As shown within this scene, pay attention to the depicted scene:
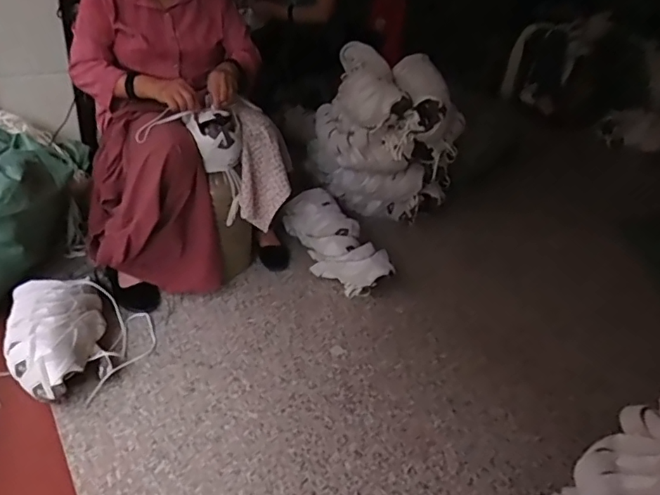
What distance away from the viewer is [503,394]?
117.7 cm

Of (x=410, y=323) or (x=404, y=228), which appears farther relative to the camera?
(x=404, y=228)

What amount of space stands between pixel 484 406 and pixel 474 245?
30.83 inches

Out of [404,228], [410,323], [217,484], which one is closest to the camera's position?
[217,484]

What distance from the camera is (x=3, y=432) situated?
0.96 meters

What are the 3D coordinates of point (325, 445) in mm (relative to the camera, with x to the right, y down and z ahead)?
(-10, 394, 1042)

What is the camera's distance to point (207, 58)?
146.6 centimetres

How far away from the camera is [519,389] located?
118.9 cm

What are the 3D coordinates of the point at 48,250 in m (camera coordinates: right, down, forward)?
(-0.799, 0.009, 1.450)

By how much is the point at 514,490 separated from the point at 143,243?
37.35 inches

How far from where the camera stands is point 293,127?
7.236 ft

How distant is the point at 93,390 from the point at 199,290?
0.39 metres

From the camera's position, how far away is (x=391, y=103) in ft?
5.15

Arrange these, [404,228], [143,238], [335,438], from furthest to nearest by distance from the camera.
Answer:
1. [404,228]
2. [143,238]
3. [335,438]

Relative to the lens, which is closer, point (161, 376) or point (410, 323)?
point (161, 376)

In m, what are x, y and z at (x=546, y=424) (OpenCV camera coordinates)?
(0.453, 0.371, 1.117)

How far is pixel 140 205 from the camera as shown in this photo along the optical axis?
1.24 m

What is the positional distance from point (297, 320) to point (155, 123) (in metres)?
0.61

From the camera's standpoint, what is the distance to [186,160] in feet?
4.03

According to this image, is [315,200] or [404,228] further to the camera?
[404,228]

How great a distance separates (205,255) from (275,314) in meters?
0.24

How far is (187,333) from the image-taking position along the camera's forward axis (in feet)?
4.16

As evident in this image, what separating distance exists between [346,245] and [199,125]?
50.6 cm
